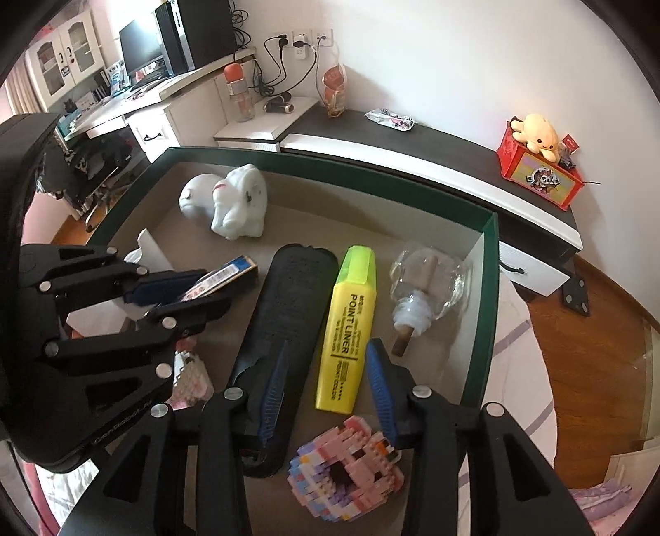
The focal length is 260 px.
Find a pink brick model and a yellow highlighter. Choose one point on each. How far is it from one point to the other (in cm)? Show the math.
Pink brick model: pixel (351, 466), depth ≈ 9.7 cm
Yellow highlighter: pixel (351, 326), depth ≈ 14.2 cm
Offset in the image plane ≈ 6.3 cm
Depth offset = 14.2 - 9.7 = 4.5 cm
Straight-line distance = √(offset in the image plane² + depth offset²) = √(6.3² + 4.5²) = 7.7 cm
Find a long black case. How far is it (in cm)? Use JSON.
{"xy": [289, 297], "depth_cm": 15.5}
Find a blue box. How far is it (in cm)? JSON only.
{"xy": [233, 268], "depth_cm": 15.1}
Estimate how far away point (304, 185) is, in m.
0.175
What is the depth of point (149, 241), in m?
0.140
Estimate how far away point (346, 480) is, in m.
0.098
